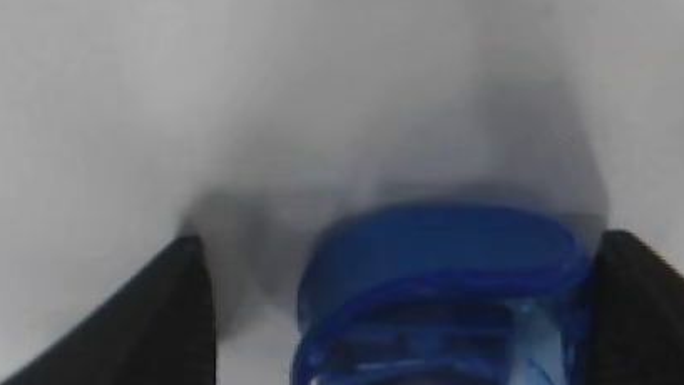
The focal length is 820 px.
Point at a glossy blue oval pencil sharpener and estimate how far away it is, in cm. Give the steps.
Pixel: (444, 317)
Edge pixels: (302, 330), (582, 354)
Apparent size = sqrt((582 - 302)^2 + (354 - 330)^2) = 281 px
Actual size ≈ 3.7 cm
Depth = focal length * actual size / apparent size = 820 * 3.7 / 281 = 10.8 cm
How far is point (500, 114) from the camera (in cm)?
11.0
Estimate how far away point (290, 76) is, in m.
0.106
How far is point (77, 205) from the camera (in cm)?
11.2
